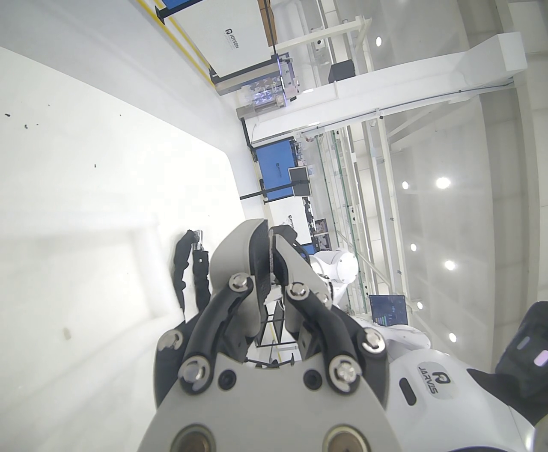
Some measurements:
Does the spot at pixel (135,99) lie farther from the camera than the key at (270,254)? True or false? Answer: true
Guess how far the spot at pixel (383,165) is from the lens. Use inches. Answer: 189
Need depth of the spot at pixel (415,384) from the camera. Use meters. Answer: 0.42
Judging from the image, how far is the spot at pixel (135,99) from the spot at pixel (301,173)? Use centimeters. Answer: 185
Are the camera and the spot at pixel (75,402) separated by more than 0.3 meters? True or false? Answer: false
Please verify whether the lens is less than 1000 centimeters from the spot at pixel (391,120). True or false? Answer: true
